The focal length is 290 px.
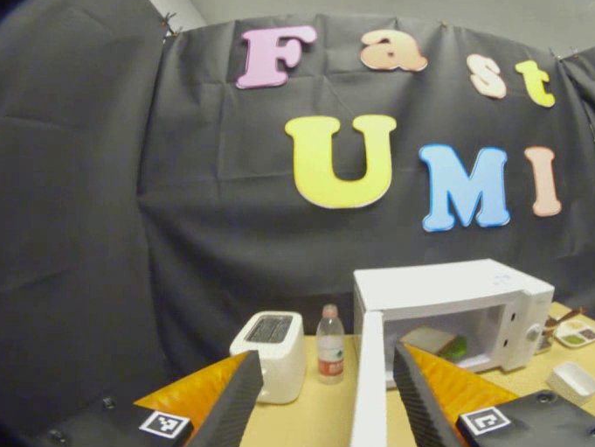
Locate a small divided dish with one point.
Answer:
(576, 333)

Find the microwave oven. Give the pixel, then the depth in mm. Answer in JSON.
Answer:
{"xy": [458, 291], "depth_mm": 485}

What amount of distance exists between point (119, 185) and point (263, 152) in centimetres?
46.5

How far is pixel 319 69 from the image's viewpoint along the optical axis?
2.777 feet

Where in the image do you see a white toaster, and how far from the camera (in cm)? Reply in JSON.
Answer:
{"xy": [272, 352], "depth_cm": 47.3}

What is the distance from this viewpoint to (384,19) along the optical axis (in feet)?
2.725

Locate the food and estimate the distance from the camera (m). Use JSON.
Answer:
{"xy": [436, 341], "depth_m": 0.594}

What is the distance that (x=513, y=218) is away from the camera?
79.1 centimetres

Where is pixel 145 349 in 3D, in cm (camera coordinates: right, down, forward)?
(-50.5, 45.4, 72.4)

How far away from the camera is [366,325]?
0.415 m

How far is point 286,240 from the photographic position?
32.30 inches

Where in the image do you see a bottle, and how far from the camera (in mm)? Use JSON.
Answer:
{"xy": [330, 344], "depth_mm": 555}

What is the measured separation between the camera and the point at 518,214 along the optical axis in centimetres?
78.8

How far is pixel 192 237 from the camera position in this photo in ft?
2.729

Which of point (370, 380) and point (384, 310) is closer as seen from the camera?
point (370, 380)

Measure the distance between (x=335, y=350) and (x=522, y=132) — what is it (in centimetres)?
111.1

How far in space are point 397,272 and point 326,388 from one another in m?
0.377

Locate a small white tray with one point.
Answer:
(573, 381)

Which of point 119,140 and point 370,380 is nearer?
point 370,380

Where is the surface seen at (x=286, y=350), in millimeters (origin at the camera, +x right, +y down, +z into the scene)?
(-27, 273, 483)

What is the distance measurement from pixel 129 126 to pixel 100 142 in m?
0.137

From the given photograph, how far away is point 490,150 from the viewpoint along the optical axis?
791 mm

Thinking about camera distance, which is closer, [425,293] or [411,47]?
[425,293]
